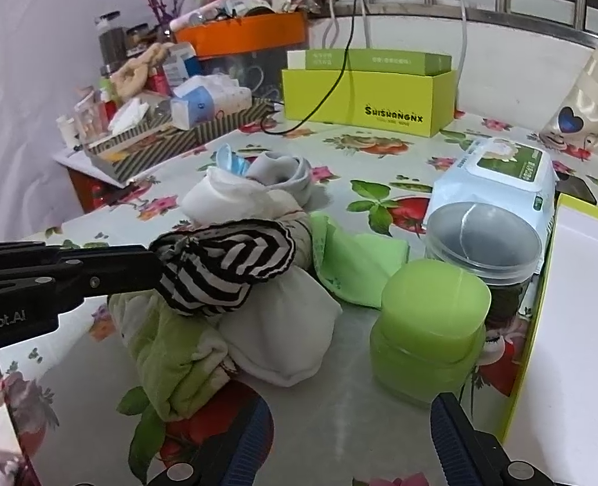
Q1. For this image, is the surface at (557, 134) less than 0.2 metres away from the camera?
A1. Nope.

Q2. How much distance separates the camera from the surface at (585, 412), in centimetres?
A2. 13.4 centimetres.

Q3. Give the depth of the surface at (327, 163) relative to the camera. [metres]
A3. 0.434 metres.

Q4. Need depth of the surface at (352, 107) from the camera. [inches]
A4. 21.5 inches.

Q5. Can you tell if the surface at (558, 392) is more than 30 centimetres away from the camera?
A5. Nope.

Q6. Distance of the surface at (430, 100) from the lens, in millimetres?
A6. 466 millimetres.

